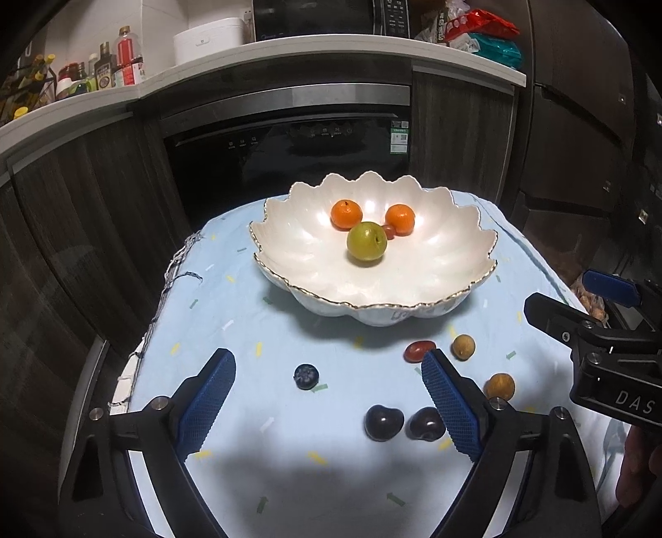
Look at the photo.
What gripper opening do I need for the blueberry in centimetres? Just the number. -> 2.2
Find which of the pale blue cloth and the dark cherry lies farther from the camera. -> pale blue cloth
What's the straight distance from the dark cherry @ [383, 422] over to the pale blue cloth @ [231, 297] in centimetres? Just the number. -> 21.5
